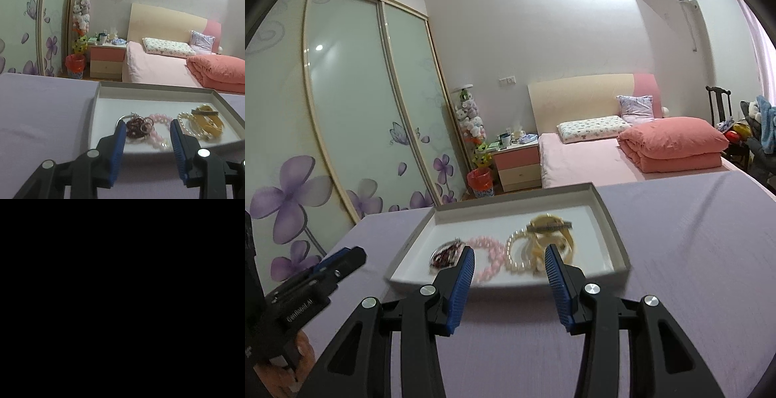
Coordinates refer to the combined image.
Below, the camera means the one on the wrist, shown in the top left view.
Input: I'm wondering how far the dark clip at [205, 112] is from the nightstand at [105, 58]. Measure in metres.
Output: Approximately 1.751 m
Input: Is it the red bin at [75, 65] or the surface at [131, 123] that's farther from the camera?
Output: The red bin at [75, 65]
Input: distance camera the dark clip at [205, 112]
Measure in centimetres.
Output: Approximately 28.6 cm
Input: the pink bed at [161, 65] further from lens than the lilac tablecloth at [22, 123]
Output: Yes
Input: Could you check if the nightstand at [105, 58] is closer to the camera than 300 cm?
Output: Yes
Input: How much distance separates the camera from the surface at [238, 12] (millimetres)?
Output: Approximately 1770 mm
